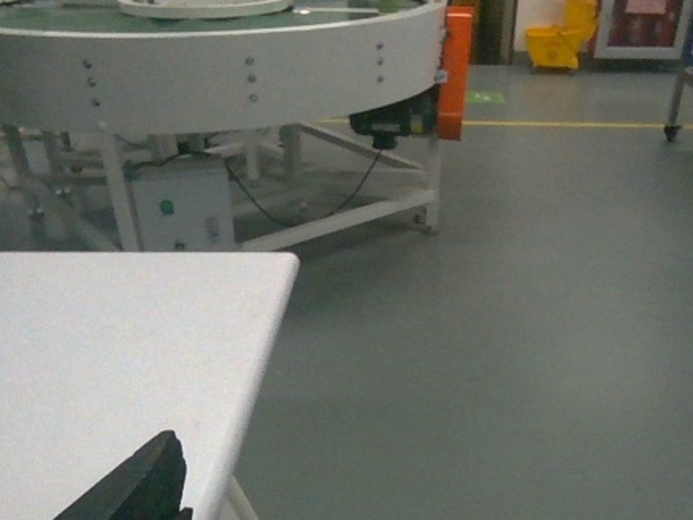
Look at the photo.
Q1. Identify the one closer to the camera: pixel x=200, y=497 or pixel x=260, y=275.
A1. Pixel x=200, y=497

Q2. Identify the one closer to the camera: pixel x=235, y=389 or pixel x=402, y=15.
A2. Pixel x=235, y=389

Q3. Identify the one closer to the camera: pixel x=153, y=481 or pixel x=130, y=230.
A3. Pixel x=153, y=481

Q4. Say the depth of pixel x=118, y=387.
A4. 523 millimetres

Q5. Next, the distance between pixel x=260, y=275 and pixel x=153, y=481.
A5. 593 millimetres

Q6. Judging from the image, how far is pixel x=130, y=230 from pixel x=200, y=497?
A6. 1478 millimetres

